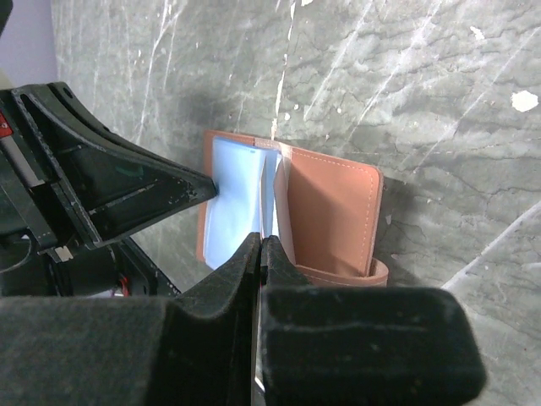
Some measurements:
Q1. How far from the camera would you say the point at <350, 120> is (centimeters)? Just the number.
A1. 16.1

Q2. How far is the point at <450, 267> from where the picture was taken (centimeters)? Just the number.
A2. 13.8

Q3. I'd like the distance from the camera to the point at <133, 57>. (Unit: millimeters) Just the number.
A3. 321

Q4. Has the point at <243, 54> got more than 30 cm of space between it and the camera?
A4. no

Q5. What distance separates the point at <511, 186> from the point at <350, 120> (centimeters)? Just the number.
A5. 7.3

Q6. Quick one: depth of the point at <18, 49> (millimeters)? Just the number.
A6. 495

